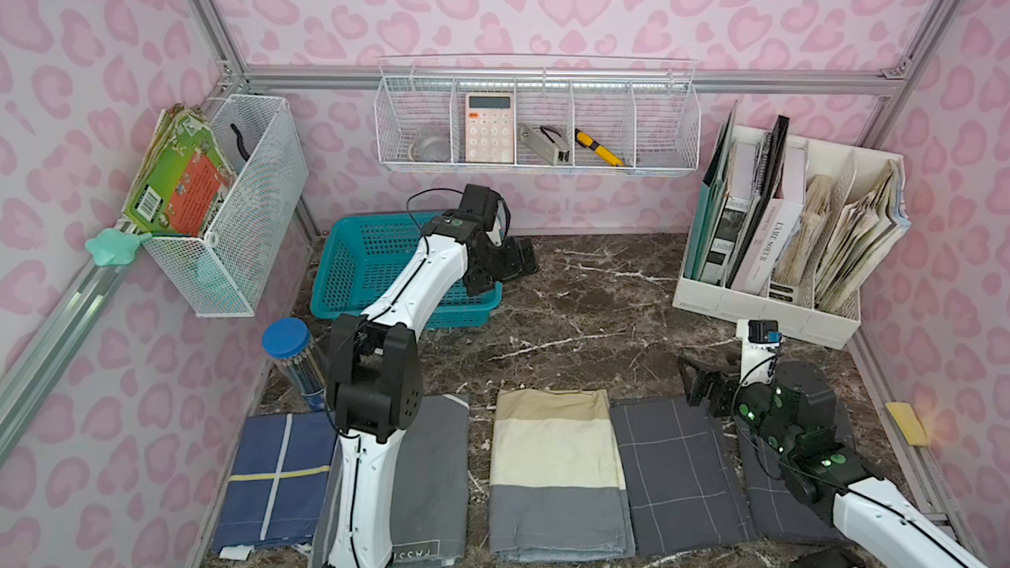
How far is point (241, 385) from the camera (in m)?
1.007
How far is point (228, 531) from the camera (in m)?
0.823
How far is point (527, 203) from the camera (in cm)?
121.8
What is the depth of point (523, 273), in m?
0.906
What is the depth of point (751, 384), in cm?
73.3
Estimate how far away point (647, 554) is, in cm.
79.4
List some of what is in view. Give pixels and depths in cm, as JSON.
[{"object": "blue lidded pencil jar", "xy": [287, 342], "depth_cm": 80.8}, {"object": "pink white calculator", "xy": [489, 140], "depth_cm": 96.8}, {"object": "green folder", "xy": [711, 199], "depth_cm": 89.4}, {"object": "metal tape roll", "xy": [435, 151], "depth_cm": 98.7}, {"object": "white file organizer", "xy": [789, 232], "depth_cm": 94.8}, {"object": "yellow utility knife", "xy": [609, 158], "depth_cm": 99.0}]
